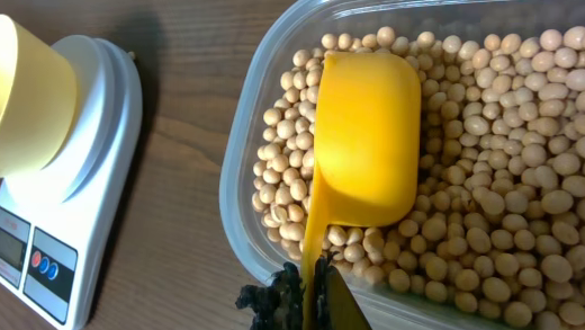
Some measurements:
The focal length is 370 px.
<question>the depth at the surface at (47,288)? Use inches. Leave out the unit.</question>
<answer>10.8</answer>
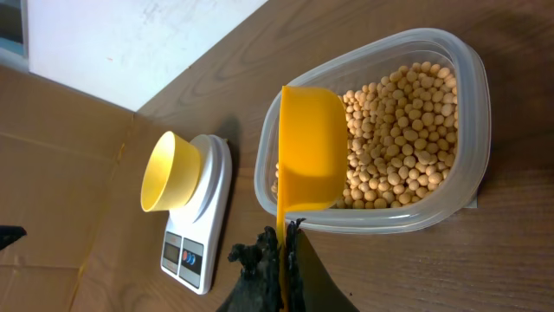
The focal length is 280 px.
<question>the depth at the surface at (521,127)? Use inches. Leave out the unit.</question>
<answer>6.7</answer>
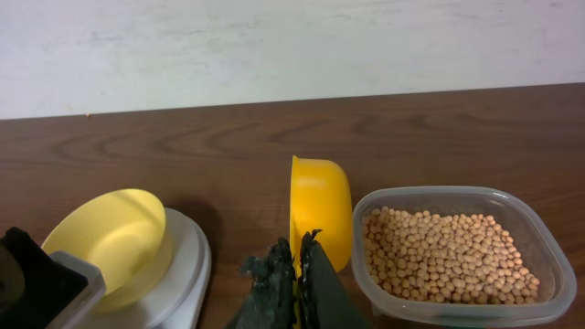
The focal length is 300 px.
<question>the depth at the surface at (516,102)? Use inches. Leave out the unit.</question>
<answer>19.2</answer>
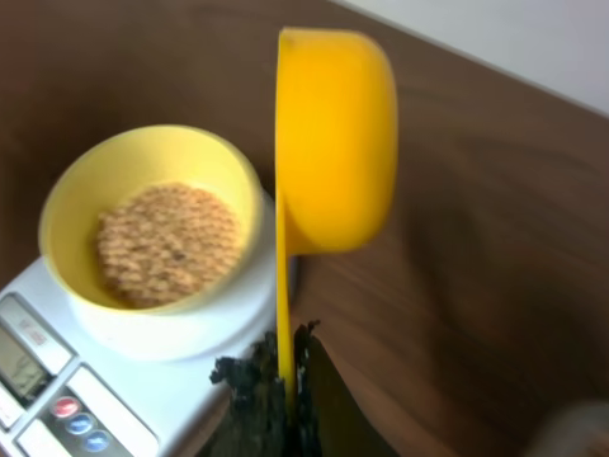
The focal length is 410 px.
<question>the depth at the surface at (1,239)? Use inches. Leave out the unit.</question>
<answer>11.7</answer>
